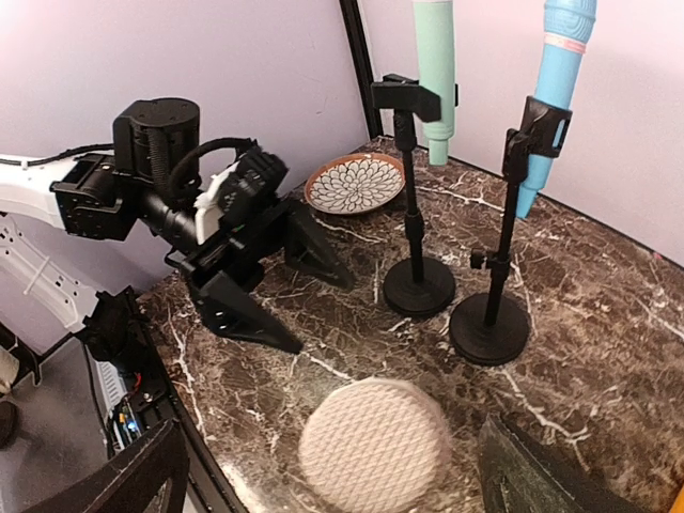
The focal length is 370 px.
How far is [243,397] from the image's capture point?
478 millimetres

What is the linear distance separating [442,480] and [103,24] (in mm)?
823

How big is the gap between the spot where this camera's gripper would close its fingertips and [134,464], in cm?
5.3

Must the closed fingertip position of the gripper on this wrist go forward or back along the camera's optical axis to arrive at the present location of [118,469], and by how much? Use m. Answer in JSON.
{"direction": "back", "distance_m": 0.031}

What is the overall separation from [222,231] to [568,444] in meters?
0.432

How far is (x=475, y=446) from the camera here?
36.3 centimetres

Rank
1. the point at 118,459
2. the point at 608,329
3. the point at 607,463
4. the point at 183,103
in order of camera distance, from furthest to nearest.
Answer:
the point at 608,329, the point at 607,463, the point at 183,103, the point at 118,459

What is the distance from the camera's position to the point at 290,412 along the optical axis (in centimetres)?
44.8

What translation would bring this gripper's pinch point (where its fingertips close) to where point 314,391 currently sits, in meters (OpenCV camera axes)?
(-0.023, 0.125, 0.368)

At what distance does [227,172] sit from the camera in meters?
0.207

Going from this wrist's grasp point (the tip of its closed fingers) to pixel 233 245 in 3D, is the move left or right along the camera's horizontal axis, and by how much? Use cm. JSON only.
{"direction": "left", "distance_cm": 7.3}

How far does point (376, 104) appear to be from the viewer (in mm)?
337

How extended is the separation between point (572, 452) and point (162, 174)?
50.6cm

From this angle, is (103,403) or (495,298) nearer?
(495,298)

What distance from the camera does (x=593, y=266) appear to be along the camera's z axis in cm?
48.2

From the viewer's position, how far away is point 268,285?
618 millimetres

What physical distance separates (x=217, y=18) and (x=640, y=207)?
2.747 feet

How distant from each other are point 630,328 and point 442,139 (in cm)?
38.9

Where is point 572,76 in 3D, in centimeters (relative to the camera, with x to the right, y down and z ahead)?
(19.6, -14.8, 23.0)

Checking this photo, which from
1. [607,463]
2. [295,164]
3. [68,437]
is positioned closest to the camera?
[607,463]

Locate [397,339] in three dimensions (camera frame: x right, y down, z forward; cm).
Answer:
(9.0, 11.3, 49.2)

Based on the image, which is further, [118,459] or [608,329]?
[608,329]

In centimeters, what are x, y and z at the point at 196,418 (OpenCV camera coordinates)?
(-19.3, 22.9, 46.3)

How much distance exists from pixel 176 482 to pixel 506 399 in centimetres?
41.5

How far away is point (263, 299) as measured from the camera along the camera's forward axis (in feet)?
1.963

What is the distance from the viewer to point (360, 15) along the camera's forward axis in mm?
725
